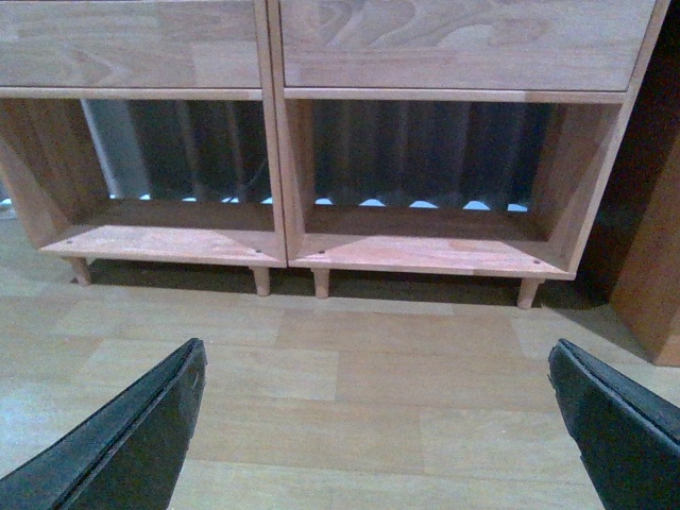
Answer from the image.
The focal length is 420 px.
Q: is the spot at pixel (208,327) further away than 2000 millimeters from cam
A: Nope
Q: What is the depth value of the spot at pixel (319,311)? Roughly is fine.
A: 96 centimeters
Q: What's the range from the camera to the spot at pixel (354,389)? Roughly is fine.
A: 78 centimeters
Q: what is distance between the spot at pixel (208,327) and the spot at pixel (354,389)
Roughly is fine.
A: 35 centimeters
